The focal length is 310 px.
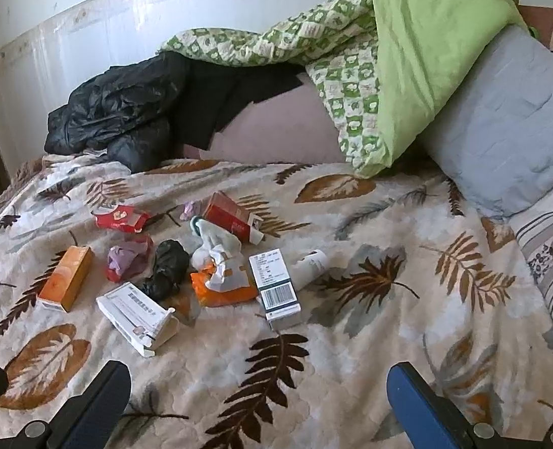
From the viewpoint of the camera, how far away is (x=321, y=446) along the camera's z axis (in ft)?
0.640

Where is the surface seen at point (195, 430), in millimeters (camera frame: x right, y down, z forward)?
(-66, 168, 208)

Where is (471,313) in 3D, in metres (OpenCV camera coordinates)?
(0.231, 0.095, 0.301)

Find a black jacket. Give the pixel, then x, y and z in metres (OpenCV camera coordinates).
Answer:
(112, 106), at (-0.395, -0.309, 0.656)

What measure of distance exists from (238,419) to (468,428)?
0.686 ft

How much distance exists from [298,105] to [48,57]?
973mm

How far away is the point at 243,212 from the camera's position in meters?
0.451

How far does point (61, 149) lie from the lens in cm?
73.4

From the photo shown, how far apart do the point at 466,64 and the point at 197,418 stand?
0.649 meters

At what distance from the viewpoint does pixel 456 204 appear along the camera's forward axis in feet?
1.654

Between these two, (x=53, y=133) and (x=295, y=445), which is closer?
(x=295, y=445)

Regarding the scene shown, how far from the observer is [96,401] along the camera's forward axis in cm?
7.3

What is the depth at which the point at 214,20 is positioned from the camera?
2.621ft

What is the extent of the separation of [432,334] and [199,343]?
0.809 ft

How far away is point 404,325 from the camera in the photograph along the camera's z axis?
30.2cm

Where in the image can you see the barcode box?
(277, 285)

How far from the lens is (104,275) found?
383 millimetres

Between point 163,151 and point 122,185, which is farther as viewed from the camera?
point 163,151

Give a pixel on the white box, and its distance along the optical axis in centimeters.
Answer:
(136, 318), 30.3 centimeters

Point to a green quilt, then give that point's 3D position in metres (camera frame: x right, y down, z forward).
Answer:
(425, 40), at (0.268, -0.342, 0.442)

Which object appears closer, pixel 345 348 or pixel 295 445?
pixel 295 445
